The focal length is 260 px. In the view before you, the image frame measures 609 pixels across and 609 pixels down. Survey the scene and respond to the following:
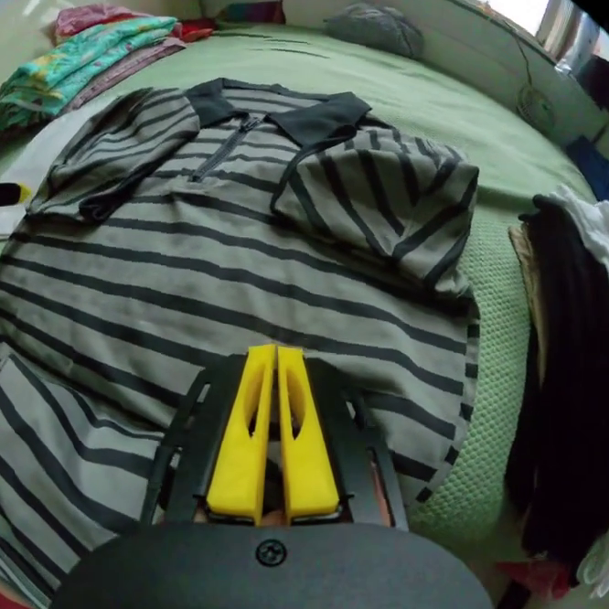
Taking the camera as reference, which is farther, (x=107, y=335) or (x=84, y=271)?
(x=84, y=271)

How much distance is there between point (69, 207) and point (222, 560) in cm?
33.2

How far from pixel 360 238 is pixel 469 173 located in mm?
123

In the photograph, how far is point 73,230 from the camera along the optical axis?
0.188 metres

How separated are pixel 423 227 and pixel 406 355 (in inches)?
4.29

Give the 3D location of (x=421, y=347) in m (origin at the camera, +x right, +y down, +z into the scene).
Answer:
(0.081, 0.026, 0.167)

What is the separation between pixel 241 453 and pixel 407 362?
0.383 feet

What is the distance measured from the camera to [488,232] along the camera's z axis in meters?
0.228

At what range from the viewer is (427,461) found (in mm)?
126

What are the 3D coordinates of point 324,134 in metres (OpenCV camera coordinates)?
(0.024, -0.179, 0.244)

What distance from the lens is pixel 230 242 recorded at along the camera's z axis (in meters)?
0.186

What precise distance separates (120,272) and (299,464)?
0.633 ft

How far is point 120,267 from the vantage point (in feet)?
0.562

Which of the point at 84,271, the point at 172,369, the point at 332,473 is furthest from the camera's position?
the point at 84,271

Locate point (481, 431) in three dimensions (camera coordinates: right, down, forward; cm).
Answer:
(13.0, 8.2, 14.5)

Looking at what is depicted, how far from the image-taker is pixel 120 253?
177 millimetres

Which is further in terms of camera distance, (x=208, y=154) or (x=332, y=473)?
(x=208, y=154)

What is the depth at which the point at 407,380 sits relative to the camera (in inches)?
5.40

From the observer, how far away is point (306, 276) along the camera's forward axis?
0.591 feet

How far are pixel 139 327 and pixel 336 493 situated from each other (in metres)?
0.160

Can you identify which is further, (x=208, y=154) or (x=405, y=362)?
(x=208, y=154)

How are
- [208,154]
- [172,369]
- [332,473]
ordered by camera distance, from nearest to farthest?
[332,473], [172,369], [208,154]

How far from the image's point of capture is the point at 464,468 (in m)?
0.134
